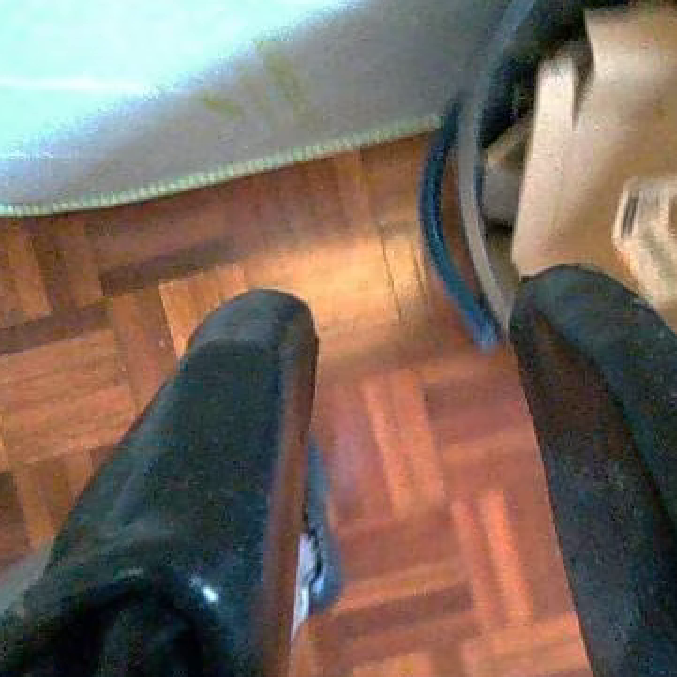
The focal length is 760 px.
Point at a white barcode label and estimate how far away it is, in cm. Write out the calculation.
Pixel: (647, 244)
Endpoints: (638, 179), (668, 303)
Apparent span = √((668 - 638)² + (303 - 179)²) = 128 px
Actual span ≈ 9.0 cm
Depth = focal length × actual span / apparent span = 760 × 9.0 / 128 = 53.4 cm
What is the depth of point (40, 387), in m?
0.69
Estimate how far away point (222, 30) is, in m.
0.40
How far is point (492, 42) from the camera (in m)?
0.39
